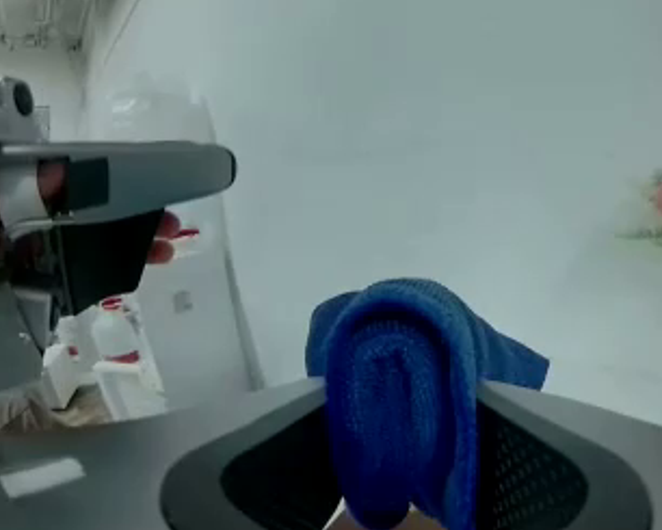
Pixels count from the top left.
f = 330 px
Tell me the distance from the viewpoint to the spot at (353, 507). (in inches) 4.0 in, roughly.
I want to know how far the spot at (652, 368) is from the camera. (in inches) Approximately 11.3 in.
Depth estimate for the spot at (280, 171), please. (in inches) The depth is 29.0 in.
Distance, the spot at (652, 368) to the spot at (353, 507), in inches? Just about 17.4 in.
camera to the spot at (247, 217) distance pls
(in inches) The depth is 34.8 in.
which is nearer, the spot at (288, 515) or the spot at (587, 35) Looks like the spot at (288, 515).
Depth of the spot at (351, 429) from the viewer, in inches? It's roughly 3.8 in from the lens.
